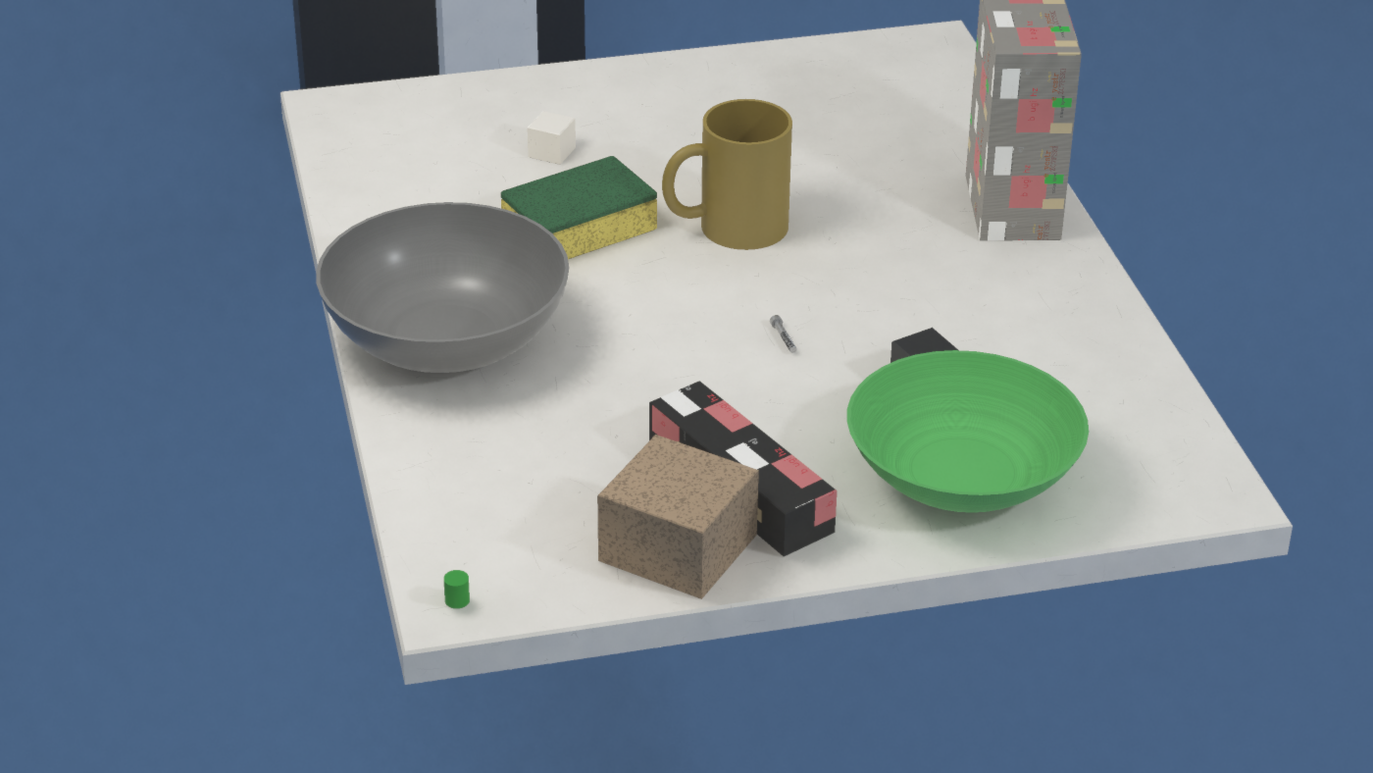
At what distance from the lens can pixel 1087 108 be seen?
147.17 inches

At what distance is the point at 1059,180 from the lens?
215.4cm

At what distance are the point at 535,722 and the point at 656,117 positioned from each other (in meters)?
0.70

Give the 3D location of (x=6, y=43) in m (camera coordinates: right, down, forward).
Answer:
(-0.979, -0.494, 3.862)

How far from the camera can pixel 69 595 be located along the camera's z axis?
287.9cm

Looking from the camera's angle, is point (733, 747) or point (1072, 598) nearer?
point (733, 747)

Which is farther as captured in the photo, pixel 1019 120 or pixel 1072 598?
pixel 1072 598

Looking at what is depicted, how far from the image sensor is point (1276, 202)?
3543mm

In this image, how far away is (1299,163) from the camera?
11.889 feet

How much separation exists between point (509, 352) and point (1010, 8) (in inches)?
19.70

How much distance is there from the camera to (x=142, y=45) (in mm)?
3860

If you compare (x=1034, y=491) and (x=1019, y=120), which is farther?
(x=1019, y=120)

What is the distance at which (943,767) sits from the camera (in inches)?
105.44

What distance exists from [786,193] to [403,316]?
327 millimetres

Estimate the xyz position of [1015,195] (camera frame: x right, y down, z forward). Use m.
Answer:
(0.265, -0.154, 2.161)

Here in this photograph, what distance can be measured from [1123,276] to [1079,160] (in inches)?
59.25

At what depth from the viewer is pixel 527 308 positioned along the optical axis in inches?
81.72

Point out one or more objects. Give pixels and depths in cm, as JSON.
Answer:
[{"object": "box", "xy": [678, 516], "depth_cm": 180.0}, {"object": "bowl", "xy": [442, 284], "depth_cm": 211.0}]
